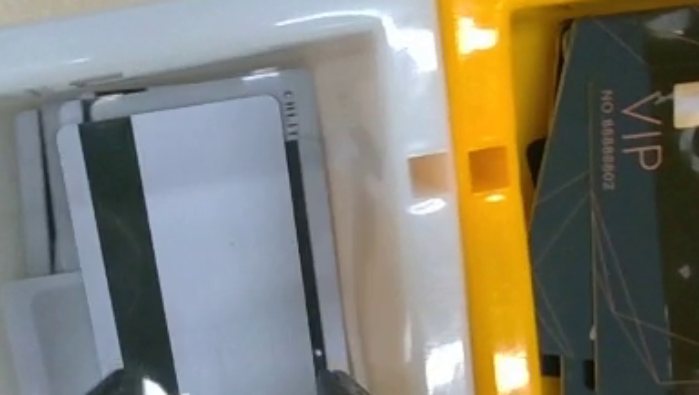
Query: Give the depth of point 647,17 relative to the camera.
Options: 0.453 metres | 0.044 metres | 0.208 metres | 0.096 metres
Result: 0.208 metres
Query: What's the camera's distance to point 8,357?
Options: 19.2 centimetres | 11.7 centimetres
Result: 19.2 centimetres
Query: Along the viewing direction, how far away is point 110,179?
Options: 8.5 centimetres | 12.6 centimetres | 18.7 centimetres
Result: 18.7 centimetres
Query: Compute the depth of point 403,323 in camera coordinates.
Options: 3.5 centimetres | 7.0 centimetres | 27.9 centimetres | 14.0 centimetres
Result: 14.0 centimetres
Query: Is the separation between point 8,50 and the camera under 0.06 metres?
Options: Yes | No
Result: No
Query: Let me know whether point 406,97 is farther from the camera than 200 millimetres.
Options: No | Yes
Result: No
